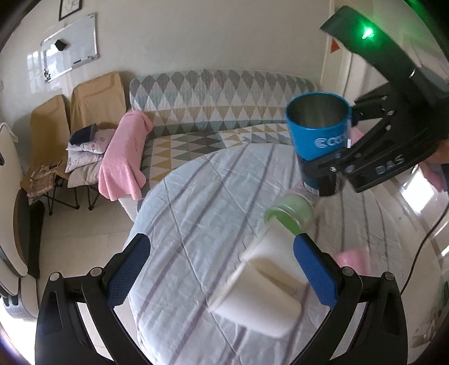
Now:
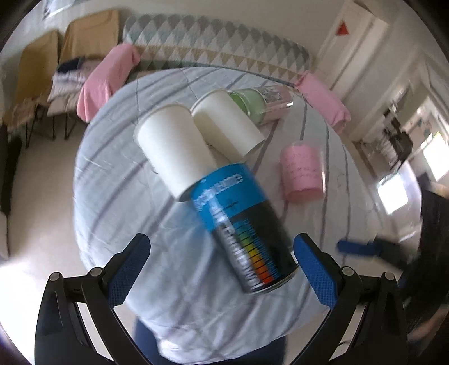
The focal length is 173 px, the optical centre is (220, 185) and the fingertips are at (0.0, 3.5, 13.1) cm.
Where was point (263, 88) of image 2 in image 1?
[307, 188]
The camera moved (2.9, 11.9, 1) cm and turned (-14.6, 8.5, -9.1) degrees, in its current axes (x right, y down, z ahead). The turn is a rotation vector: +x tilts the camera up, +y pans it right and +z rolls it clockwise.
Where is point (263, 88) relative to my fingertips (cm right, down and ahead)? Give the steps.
Match in image 1: (307, 188)
Lens distortion: too large to triangulate
Estimated depth ≈ 25.2 cm
Right of the camera ≈ 7.3 cm
Down from the camera ≈ -16.3 cm
Offset = (right, down, depth) − fingertips = (7.3, -16.3, 25.2) − (0.0, 3.5, 13.1) = (7.3, -19.8, 12.1) cm
Is that point where the fingertips would close? no
